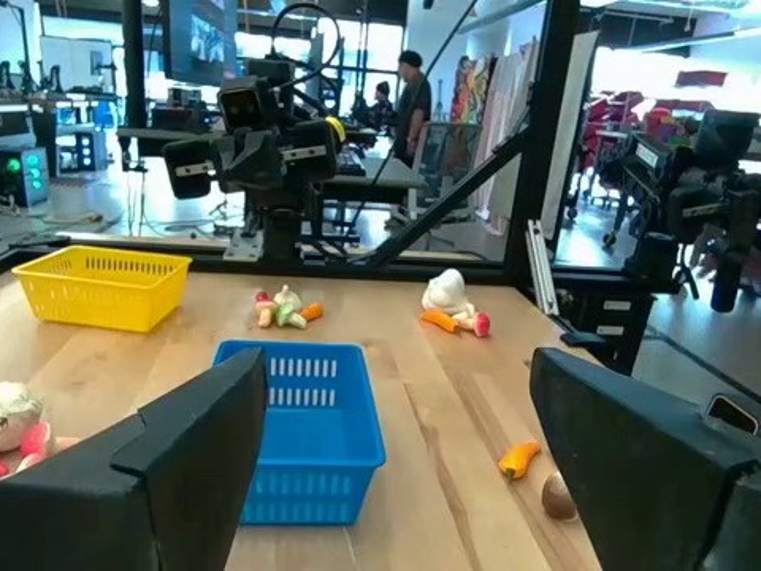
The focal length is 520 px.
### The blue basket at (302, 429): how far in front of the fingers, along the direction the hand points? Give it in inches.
9.7 inches

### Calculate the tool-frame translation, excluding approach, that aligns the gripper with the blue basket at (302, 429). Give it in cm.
5.2 centimeters left; 18.4 centimeters down

